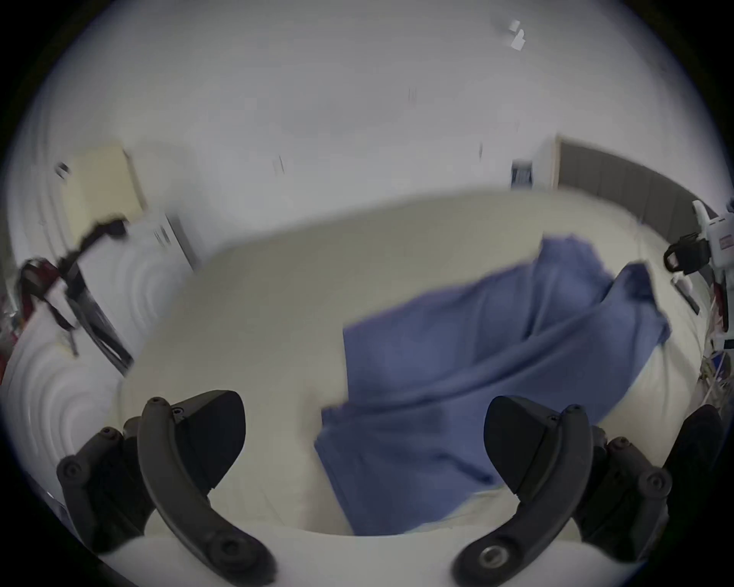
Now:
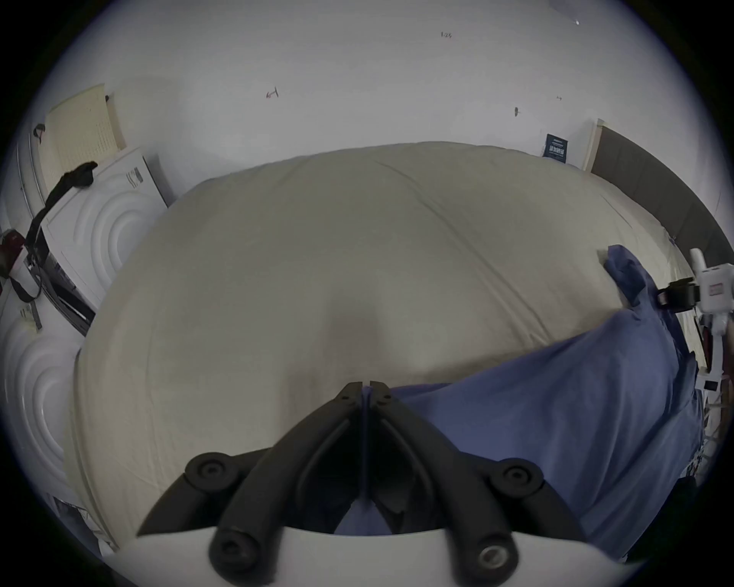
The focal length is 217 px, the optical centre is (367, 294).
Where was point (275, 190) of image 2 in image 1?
[297, 250]
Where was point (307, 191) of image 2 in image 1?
[324, 249]
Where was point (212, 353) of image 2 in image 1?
[280, 358]
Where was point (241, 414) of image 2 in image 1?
[309, 388]
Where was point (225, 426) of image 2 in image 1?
[297, 399]
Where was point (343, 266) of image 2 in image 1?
[362, 296]
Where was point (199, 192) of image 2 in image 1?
[224, 253]
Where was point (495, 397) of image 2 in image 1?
[467, 350]
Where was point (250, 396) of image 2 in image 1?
[315, 376]
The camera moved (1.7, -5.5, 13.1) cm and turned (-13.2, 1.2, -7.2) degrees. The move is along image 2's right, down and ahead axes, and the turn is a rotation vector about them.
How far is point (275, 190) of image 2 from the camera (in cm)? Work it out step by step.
Same point in image 1: (297, 250)
Lens distortion: too large to triangulate
Estimated depth ≈ 43.2 cm
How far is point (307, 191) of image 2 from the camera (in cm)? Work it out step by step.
Same point in image 1: (324, 249)
Lens distortion: too large to triangulate
Estimated depth ≈ 40.1 cm
